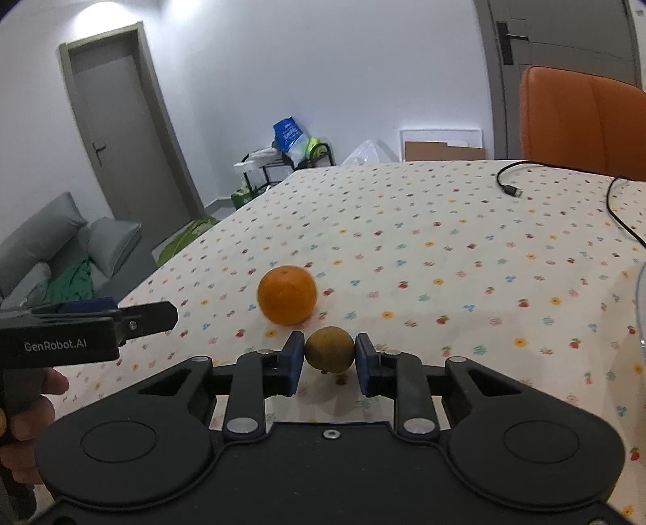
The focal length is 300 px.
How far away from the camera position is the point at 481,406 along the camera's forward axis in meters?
0.06

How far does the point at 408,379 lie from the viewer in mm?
79

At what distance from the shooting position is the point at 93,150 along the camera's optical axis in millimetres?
1684

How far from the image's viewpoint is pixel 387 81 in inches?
55.10

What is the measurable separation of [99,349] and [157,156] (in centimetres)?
274.8

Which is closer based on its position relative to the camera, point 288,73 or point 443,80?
point 443,80

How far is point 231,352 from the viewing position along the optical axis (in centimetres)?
19.9

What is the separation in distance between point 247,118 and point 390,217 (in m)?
2.10

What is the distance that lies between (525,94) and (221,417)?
57.5 cm

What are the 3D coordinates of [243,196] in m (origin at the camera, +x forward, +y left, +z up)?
(2.110, 0.647, 0.518)

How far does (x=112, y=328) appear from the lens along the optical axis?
0.399 feet

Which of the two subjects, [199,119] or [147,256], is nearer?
[147,256]

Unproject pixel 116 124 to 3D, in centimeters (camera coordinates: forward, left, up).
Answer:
(181.3, 178.2, 117.9)

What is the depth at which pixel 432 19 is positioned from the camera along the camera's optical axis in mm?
1063

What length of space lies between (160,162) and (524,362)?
286.1 centimetres

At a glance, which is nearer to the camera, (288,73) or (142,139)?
(288,73)

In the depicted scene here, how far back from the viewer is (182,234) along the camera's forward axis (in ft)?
8.04

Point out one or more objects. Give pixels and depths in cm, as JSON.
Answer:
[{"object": "small brownish-yellow fruit", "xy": [329, 349], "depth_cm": 12.6}, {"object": "flowered desk", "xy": [403, 225], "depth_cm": 28.3}]
